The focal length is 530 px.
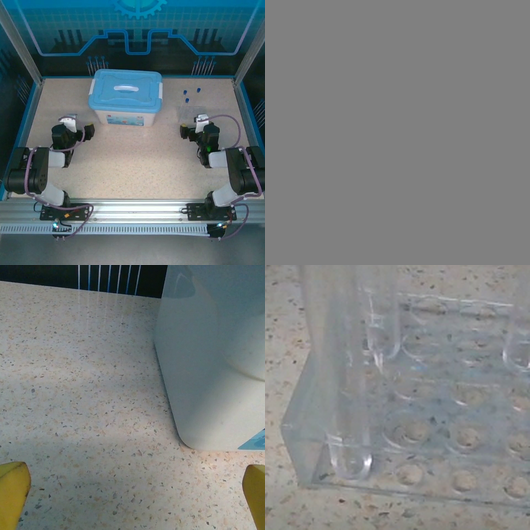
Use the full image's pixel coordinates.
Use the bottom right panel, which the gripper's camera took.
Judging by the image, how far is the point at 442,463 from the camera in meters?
0.195

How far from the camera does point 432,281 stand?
264 mm

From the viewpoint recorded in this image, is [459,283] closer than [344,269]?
No

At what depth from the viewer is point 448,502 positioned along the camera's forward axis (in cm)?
18.5

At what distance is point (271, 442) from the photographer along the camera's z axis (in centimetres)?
20.5

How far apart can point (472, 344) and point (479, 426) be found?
1.80 inches

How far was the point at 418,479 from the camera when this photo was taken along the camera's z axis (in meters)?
0.191

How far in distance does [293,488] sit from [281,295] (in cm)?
10.9

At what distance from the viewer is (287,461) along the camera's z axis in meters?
0.199

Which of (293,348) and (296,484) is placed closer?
(296,484)

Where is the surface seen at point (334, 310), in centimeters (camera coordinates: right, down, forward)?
(-1.6, -2.3, 14.0)

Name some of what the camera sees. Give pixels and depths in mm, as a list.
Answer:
- rack [506, 445]: 198 mm

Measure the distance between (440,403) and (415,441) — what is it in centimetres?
2.1

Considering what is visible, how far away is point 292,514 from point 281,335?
0.294 ft

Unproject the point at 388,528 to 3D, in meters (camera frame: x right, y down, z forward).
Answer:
(-0.003, 0.044, 0.180)

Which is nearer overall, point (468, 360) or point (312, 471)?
point (312, 471)

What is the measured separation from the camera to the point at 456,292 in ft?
0.847

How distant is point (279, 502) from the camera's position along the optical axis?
18.8 centimetres
